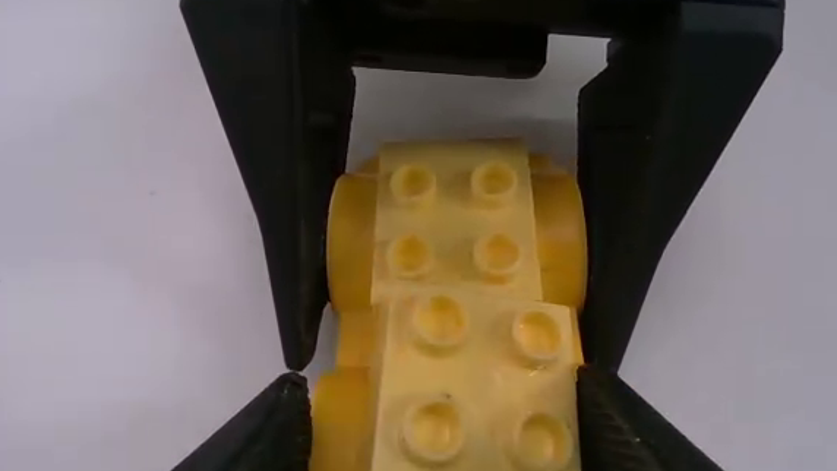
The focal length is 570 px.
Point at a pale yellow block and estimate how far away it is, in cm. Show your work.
Position in the image: (476, 436)
Endpoints: (376, 411), (575, 411)
Span in pixels = 575 - 376 = 199 px
Real span ≈ 3.0 cm
Depth = focal length · real span / span in pixels = 570 · 3.0 / 199 = 8.6 cm
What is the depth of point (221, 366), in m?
0.139
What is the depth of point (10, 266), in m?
0.155
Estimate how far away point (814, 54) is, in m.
0.189
